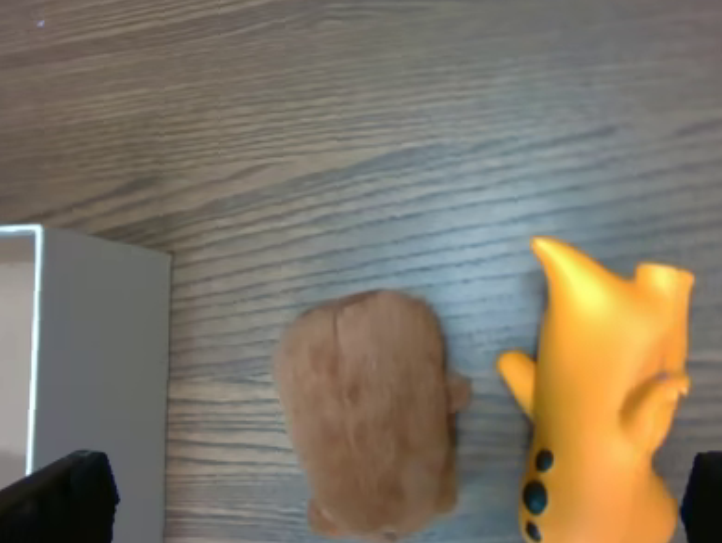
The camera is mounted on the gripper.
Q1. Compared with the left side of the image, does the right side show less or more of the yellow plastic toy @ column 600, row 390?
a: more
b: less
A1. a

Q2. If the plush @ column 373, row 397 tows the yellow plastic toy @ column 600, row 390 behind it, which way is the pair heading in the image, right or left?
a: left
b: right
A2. a

